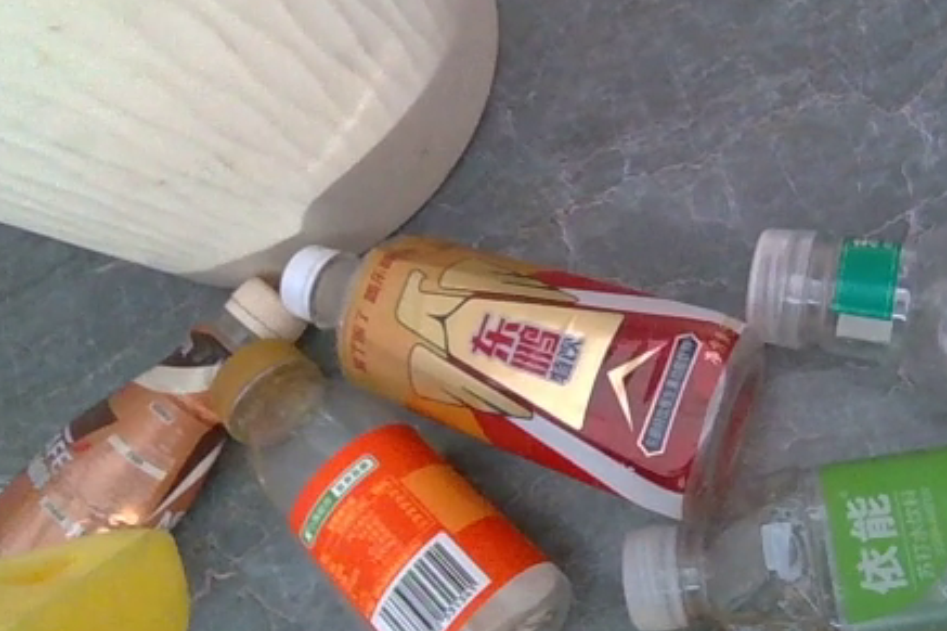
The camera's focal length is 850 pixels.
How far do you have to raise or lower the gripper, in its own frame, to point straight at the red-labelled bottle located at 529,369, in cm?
7.9 cm down.

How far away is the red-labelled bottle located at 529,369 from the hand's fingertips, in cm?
17.9 cm.

